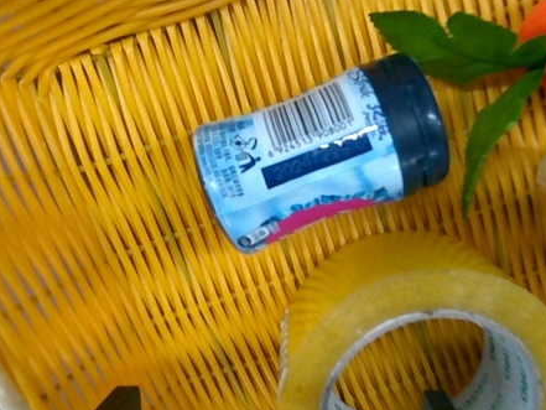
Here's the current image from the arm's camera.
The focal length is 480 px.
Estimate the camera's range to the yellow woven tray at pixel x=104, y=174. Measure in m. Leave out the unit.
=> 0.200
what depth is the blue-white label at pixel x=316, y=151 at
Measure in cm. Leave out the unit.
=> 15.0
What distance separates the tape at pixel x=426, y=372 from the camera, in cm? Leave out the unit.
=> 21.3
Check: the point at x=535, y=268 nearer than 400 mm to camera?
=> Yes.
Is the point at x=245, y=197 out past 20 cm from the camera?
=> No.
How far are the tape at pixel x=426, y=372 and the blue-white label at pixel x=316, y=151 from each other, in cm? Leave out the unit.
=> 12.7
